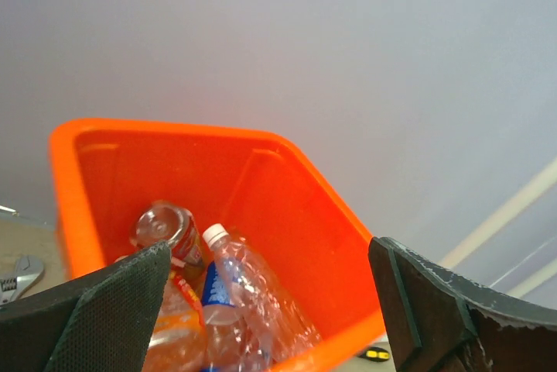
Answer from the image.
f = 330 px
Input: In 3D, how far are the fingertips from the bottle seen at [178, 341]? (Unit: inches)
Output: About 8.9 inches from the bottle seen at [178, 341].
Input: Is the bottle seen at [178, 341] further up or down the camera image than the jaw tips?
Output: The bottle seen at [178, 341] is further down in the camera image.
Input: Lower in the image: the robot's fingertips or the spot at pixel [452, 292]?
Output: The spot at pixel [452, 292] is lower in the image.
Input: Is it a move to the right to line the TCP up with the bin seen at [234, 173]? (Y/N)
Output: N
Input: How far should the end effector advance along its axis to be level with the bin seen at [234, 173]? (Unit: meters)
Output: The bin seen at [234, 173] is 0.257 meters ahead.
